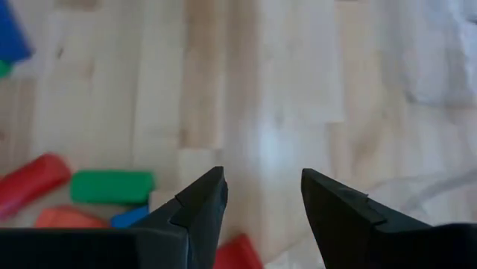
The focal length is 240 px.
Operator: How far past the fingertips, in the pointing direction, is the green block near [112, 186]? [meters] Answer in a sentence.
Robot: Moving straight along its axis, the tool tip reaches the level of the green block near [112, 186] after 0.078 m.
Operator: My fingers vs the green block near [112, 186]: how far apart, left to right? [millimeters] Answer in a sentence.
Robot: Seen from the wrist camera, the green block near [112, 186] is offset from the fingertips by 120 mm to the left.
